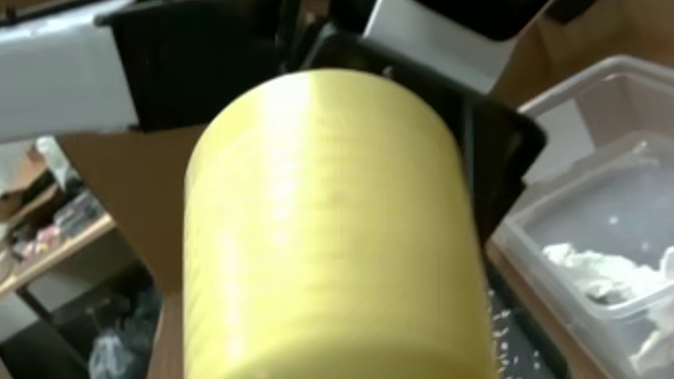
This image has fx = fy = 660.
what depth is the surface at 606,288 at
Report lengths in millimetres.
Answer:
509 mm
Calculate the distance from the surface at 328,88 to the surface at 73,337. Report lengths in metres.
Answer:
2.846 m
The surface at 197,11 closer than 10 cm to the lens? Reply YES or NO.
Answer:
NO
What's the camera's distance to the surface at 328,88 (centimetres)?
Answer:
14.8 cm
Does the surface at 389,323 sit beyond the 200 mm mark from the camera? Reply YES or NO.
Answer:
NO
